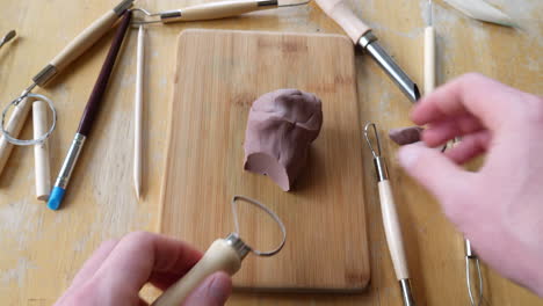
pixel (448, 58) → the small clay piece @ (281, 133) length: 247 mm
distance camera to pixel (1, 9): 680 mm
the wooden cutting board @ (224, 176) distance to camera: 585 mm
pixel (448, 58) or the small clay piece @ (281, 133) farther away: pixel (448, 58)
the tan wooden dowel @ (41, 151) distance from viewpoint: 595 mm
